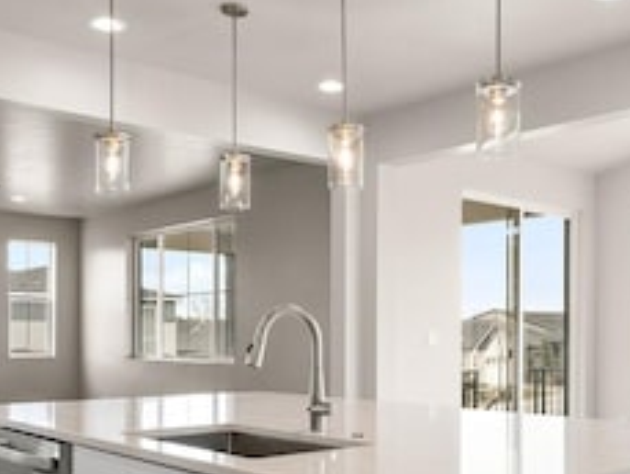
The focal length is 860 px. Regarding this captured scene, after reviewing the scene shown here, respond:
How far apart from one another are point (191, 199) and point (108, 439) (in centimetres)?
657

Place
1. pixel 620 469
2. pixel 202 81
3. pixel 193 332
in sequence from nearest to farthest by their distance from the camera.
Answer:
pixel 620 469, pixel 202 81, pixel 193 332

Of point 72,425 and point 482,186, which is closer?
point 72,425

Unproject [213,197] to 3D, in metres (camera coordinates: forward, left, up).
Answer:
(8.49, 0.95, 0.35)

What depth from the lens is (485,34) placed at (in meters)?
4.46

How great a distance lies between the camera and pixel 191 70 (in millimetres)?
5191

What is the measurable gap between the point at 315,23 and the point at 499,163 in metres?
2.98

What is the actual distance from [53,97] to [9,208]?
5.81 m

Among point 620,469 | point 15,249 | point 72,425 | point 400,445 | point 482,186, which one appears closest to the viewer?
point 620,469

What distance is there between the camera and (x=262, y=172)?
7556mm

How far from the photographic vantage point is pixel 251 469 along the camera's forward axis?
181 cm

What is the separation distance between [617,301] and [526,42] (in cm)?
379

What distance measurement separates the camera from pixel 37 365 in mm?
10480

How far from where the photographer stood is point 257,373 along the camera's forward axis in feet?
24.6

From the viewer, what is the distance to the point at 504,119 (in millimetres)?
2759

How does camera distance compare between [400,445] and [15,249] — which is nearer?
[400,445]

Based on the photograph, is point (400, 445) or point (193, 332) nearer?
point (400, 445)

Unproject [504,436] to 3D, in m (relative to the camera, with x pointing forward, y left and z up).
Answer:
(2.30, -0.53, -0.55)

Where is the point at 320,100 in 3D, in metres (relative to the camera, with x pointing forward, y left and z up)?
(5.76, -0.06, 0.86)

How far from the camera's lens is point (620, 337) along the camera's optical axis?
24.6ft

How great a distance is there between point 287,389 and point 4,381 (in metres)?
4.69

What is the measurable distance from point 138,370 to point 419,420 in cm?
712

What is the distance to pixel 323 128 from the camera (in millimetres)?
5989
